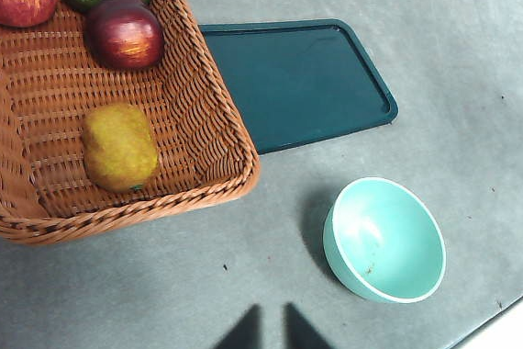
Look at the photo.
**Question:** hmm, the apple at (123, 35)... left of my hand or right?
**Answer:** left

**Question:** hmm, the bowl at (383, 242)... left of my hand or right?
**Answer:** right

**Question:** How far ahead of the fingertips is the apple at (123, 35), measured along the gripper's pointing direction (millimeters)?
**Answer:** roughly 273 mm

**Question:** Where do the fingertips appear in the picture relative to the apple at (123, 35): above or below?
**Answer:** below

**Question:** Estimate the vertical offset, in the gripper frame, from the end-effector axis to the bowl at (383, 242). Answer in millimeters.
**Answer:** down: 111 mm

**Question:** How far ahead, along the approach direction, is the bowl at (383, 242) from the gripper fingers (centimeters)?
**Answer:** roughly 29.9 cm

